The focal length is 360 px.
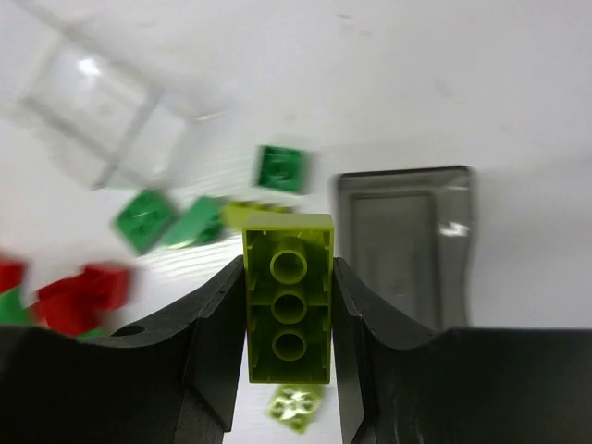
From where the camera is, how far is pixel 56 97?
316 mm

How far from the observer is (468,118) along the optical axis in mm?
267

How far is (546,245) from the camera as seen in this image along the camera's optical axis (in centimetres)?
25.8

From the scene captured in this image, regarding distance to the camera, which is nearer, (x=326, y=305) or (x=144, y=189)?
(x=326, y=305)

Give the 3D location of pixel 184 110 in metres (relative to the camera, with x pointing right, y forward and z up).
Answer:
(-0.099, 0.299, 0.090)

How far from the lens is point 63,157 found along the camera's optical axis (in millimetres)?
313

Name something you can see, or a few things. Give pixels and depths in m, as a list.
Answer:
- dark grey tub (400,250): 0.271 m
- yellow-green brick (288,306): 0.134 m

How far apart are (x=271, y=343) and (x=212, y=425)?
4.9 cm

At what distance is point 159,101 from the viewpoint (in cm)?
30.2

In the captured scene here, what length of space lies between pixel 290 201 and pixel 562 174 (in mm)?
199

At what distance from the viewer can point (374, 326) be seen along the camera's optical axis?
7.8 centimetres

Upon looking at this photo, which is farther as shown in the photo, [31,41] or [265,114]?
[31,41]

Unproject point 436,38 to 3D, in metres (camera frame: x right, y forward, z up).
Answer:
(0.100, 0.272, 0.137)

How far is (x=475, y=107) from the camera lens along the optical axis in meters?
0.267

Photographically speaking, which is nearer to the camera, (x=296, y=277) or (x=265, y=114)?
(x=296, y=277)

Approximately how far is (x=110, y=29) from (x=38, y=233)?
189mm

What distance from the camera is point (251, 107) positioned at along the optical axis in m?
0.291

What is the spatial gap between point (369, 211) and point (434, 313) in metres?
0.089
